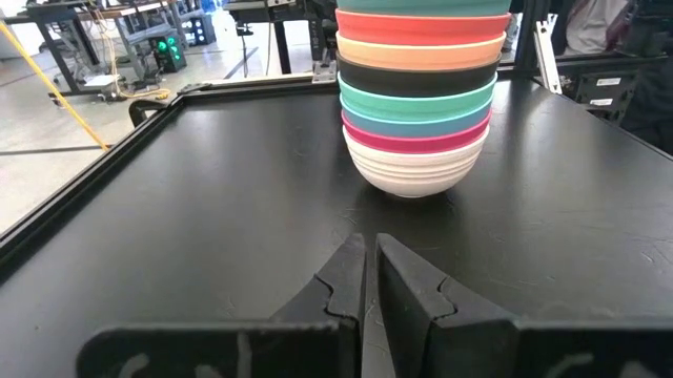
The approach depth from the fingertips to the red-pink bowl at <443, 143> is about 7.9 in.
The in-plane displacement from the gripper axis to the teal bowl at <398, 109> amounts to 1.5 in to the right and 0.9 in up.
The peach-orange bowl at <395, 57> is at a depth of 10.3 in.
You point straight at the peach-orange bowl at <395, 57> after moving 1.3 in to the right and 2.5 in up.
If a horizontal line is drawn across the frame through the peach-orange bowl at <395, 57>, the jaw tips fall below it.
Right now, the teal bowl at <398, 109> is 7.8 in from the gripper tips.
